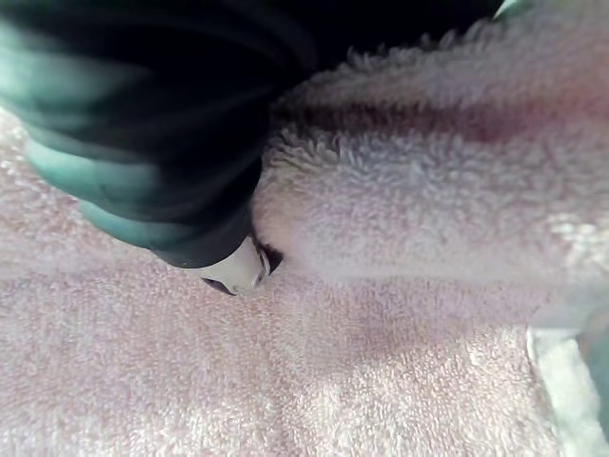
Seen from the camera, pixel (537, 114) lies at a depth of 9.4cm.
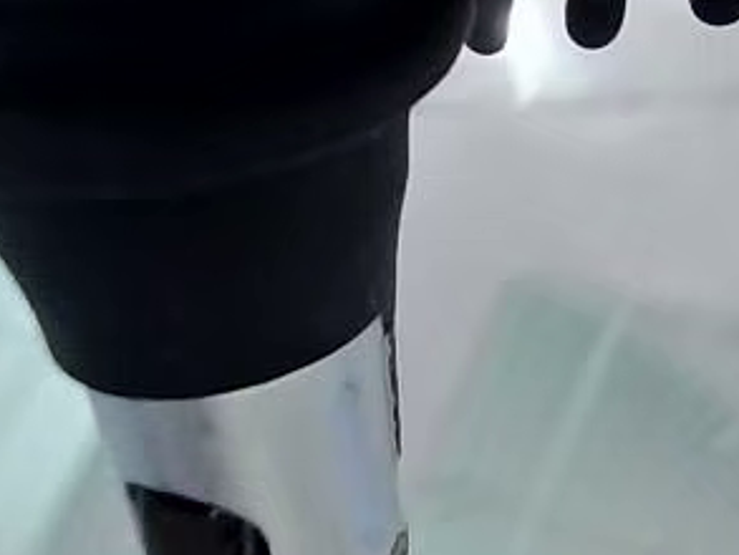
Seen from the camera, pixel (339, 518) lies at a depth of 8.6cm.
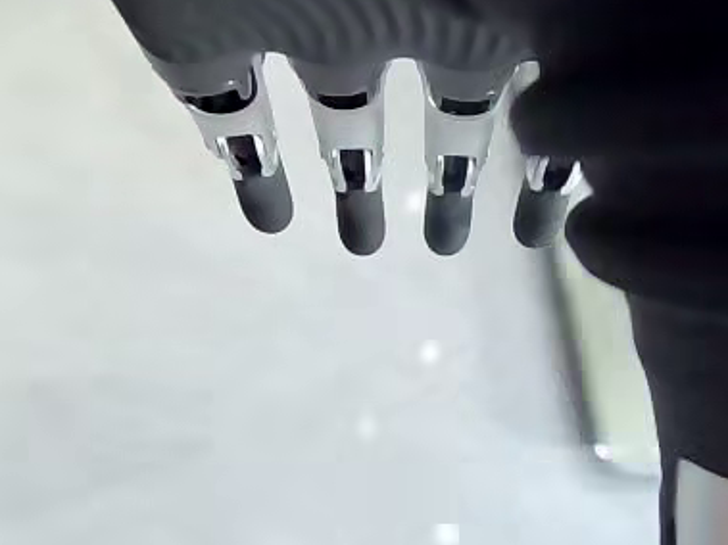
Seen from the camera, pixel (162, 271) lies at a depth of 16.0cm.
